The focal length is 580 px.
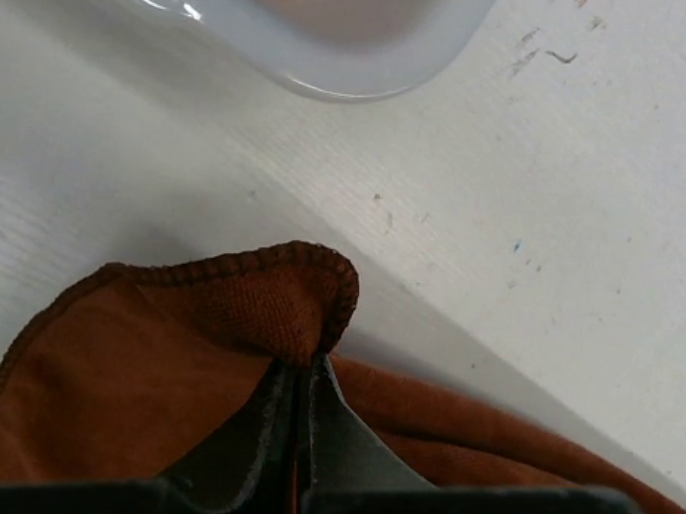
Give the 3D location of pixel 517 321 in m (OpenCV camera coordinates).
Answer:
(0.089, 0.033, 0.292)

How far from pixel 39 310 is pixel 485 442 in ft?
0.698

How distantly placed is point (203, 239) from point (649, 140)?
0.742ft

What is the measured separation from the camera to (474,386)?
29.3 cm

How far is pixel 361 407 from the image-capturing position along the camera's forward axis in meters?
0.258

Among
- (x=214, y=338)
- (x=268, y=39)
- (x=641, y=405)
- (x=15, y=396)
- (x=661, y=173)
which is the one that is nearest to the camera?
(x=268, y=39)

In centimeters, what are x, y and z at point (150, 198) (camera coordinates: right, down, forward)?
(-7.8, -2.4, 23.1)

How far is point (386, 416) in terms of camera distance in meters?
0.263

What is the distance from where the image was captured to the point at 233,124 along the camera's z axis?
0.768ft

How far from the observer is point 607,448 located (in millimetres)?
327

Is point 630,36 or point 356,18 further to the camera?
point 630,36

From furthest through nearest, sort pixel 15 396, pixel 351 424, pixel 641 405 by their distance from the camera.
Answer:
pixel 641 405, pixel 15 396, pixel 351 424

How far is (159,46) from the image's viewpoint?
221mm

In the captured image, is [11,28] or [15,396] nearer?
[11,28]

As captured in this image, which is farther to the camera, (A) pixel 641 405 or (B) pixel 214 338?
(A) pixel 641 405

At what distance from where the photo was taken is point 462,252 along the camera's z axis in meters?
0.275

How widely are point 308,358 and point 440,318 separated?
0.490ft

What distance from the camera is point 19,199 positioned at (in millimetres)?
218

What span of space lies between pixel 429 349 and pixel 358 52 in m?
0.175

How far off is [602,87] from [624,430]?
0.192m

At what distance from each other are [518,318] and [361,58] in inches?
7.56

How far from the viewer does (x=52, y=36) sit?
210 millimetres

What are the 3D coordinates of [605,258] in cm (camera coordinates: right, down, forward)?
(13.7, 0.1, 29.9)
